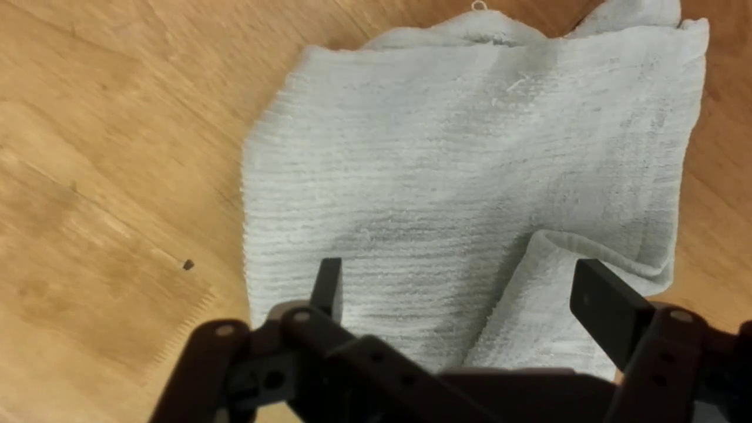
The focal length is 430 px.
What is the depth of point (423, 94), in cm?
17.5
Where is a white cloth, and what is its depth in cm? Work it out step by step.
Location: (466, 148)
Edge pixels: (243, 172), (678, 190)
Size in pixels = sqrt((678 - 243)**2 + (190 - 172)**2) = 435 px
Physical size ~ 20.3 cm
Distance from the camera = focal length * physical size / size in pixels = 430 * 20.3 / 435 = 20.1 cm
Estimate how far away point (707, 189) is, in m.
0.23
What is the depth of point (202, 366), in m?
0.09
